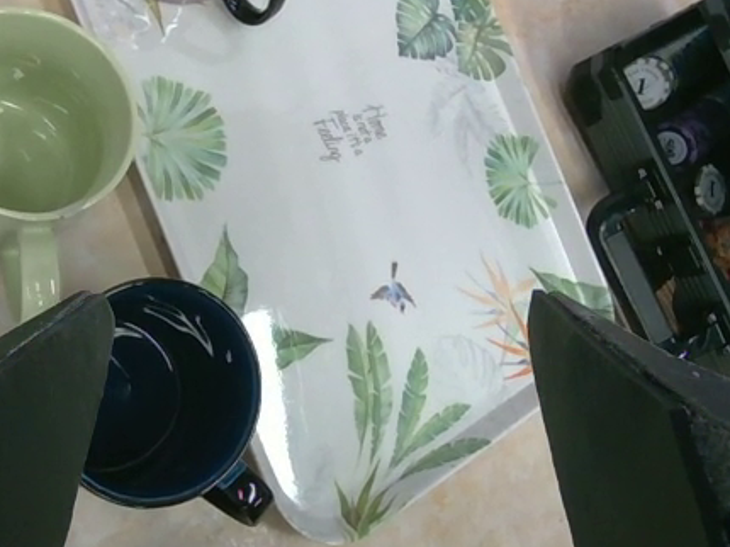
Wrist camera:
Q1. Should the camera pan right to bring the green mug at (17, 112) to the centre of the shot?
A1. no

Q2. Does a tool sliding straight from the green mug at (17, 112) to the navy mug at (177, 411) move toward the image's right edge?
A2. yes

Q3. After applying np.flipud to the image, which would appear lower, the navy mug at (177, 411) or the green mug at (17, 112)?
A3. the green mug

